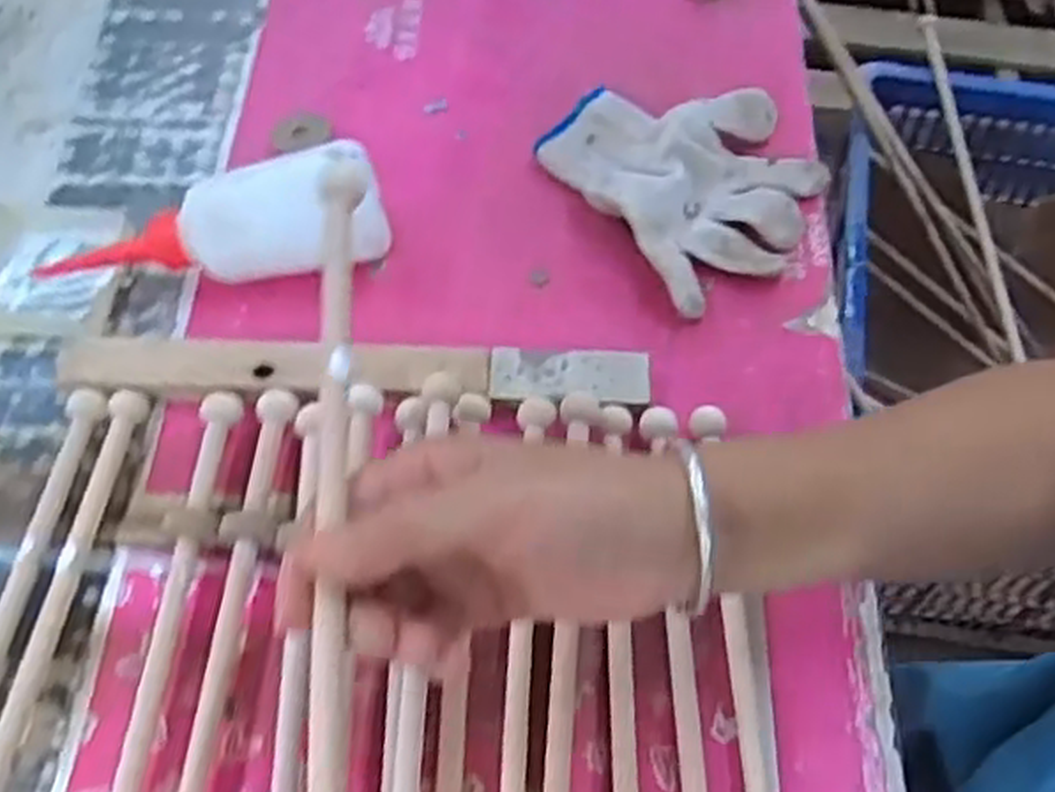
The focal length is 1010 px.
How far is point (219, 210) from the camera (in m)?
0.507
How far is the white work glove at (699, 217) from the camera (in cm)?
59.2
